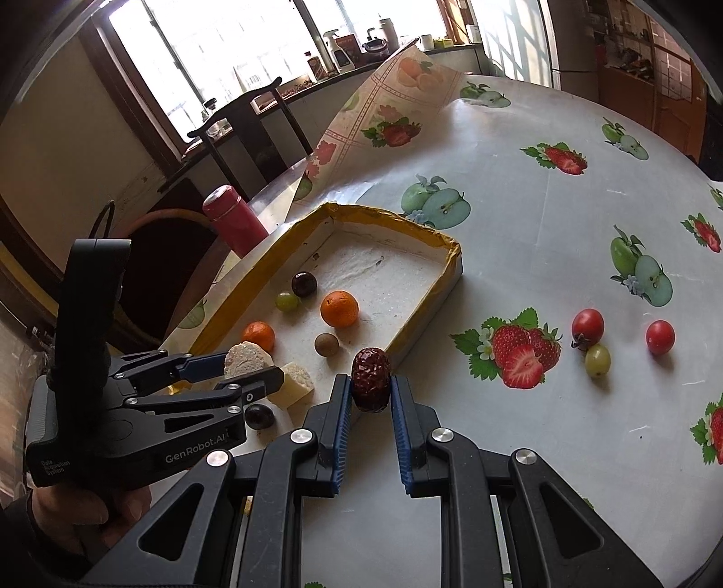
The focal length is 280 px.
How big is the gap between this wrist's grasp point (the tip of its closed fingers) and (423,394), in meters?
0.096

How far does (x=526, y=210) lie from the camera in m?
0.250

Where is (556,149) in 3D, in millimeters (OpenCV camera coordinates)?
(250, -218, 260)

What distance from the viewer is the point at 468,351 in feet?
0.715

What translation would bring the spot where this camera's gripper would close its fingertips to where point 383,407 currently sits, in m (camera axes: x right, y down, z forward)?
(0.005, 0.007, -0.008)

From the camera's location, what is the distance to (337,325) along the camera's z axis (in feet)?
0.836

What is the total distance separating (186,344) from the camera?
1.012 ft

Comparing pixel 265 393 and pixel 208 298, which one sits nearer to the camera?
pixel 265 393

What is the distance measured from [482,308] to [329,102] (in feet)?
4.204

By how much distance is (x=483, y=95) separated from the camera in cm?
33.5

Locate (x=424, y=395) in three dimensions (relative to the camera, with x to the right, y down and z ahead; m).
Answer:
(0.044, 0.066, 0.209)

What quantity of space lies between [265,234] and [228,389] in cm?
37.6

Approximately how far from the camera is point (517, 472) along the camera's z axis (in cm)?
6.0

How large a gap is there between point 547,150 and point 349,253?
300 millimetres

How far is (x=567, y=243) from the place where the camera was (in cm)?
21.9

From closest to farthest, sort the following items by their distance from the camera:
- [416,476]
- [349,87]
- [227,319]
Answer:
[416,476] < [227,319] < [349,87]

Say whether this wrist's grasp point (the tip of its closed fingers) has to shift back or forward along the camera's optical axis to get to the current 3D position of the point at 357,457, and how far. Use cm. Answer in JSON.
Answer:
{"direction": "forward", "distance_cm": 6.6}

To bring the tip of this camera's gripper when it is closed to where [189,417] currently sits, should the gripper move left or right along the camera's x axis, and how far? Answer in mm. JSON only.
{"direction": "left", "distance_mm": 85}

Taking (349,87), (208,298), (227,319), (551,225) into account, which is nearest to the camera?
(551,225)

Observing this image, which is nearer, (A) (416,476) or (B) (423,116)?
(A) (416,476)

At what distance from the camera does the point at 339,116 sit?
1.155 feet

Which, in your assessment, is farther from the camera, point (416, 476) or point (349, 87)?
point (349, 87)

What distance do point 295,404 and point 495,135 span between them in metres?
0.414

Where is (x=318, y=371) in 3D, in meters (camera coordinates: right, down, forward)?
(-0.046, 0.054, 0.249)

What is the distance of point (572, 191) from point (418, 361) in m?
0.264

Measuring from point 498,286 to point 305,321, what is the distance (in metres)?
0.197

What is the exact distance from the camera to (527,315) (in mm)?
214
